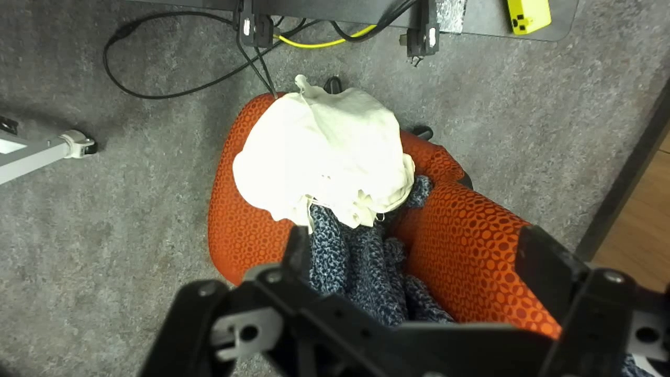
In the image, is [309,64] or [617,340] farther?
[309,64]

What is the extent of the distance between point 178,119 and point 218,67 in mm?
235

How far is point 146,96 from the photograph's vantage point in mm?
1318

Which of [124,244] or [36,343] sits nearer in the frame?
[124,244]

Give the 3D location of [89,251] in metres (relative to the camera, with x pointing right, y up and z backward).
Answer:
(-0.987, -0.249, -1.535)

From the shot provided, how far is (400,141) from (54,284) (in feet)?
5.223

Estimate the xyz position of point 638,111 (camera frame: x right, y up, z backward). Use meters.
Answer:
(0.994, 0.257, -1.266)

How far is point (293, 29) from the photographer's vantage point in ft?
3.996

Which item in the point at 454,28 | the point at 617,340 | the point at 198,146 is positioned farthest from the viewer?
the point at 198,146

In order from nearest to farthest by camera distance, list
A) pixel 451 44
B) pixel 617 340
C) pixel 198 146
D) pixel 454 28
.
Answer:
pixel 617 340
pixel 454 28
pixel 451 44
pixel 198 146

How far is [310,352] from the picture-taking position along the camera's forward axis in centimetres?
9.7

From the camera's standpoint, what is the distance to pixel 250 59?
1262 millimetres

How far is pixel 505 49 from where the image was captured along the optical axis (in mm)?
1222

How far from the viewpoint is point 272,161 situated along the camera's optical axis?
2.584ft

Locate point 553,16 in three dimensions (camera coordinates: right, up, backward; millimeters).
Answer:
(275, 219, -487)

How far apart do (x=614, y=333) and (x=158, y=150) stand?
4.882ft

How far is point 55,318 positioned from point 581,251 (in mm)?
2156

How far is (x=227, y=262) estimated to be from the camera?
3.106 ft

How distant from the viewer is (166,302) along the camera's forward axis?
161.0cm

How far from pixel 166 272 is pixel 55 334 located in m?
0.633

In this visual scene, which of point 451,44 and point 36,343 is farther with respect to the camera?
point 36,343

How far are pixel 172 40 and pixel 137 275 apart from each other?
938 mm

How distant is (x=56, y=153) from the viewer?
1.233m
